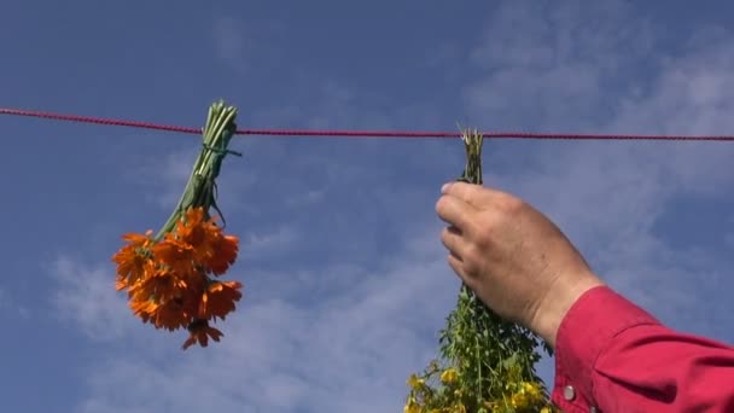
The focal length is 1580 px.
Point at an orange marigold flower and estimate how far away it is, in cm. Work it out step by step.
Position in the image: (133, 259)
Edge pixels: (118, 290), (147, 231)
Apparent size = √((147 - 118)² + (290 - 231)²) = 66 px
True size ≈ 6.8 cm
Distance from the camera = focal length · true size / apparent size = 1580 · 6.8 / 66 = 162.8 cm
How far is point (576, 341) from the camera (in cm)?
112.8
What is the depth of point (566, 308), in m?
1.154
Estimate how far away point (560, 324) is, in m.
1.152
